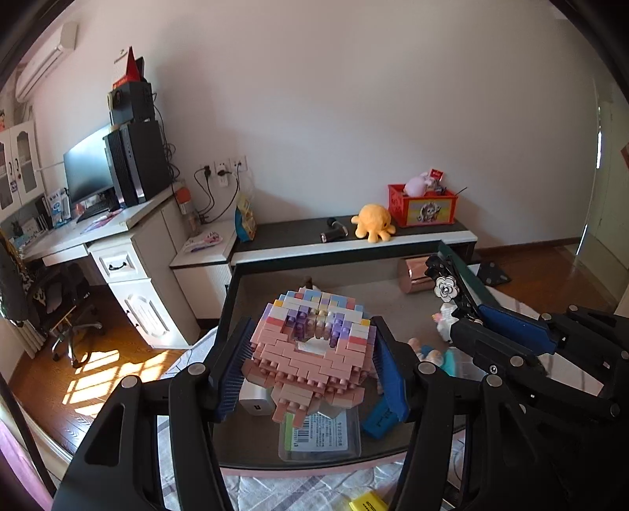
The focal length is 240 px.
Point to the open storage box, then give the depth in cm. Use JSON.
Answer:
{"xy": [232, 299], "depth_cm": 25.4}

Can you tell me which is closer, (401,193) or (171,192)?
(171,192)

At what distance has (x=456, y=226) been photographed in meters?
1.073

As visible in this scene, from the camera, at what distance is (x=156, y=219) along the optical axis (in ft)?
2.886

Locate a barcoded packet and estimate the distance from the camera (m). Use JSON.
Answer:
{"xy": [319, 432], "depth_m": 0.137}

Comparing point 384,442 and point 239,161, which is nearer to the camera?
point 384,442

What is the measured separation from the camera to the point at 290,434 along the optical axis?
13.8 centimetres

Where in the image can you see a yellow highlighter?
(368, 503)

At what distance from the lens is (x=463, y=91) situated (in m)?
0.907

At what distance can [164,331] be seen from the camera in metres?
0.980

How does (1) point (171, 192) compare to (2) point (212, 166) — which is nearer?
(1) point (171, 192)

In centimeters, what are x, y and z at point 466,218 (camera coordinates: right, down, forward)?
(102.1, -26.6, 132.3)

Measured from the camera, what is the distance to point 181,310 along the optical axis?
40.10 inches

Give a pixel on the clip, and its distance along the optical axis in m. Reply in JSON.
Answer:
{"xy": [446, 287], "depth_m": 0.122}

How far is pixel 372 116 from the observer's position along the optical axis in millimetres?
1015

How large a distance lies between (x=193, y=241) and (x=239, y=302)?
0.953 metres

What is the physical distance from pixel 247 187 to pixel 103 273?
828 mm

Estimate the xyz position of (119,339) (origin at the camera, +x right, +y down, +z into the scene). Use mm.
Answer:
(-1182, 500, 1103)

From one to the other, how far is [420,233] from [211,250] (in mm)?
946

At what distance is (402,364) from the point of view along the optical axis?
0.074 metres

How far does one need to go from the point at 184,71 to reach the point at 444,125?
139.2cm
